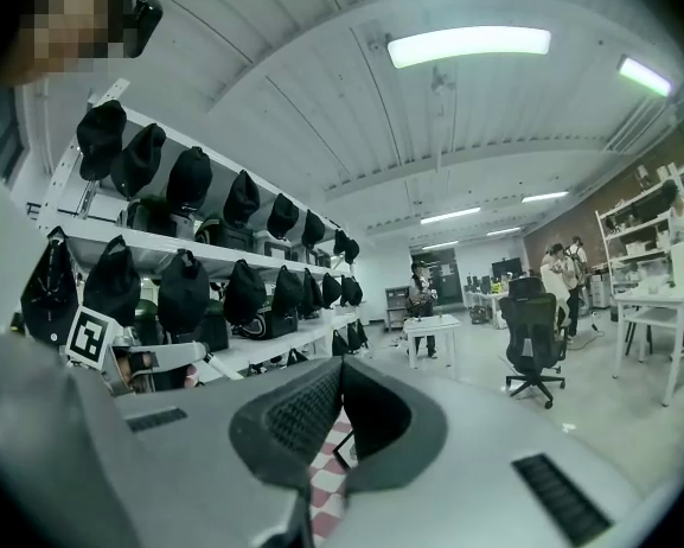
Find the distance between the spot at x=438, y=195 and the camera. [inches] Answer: Approx. 117.4 inches
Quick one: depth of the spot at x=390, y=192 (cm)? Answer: Approx. 287.5 centimeters
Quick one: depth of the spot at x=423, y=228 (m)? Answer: Approx. 4.206 meters
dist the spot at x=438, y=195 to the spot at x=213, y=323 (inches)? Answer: Approx. 147.1 inches
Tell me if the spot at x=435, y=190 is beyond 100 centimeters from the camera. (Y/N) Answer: Y
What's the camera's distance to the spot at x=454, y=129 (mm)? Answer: Approx. 1505 millimeters
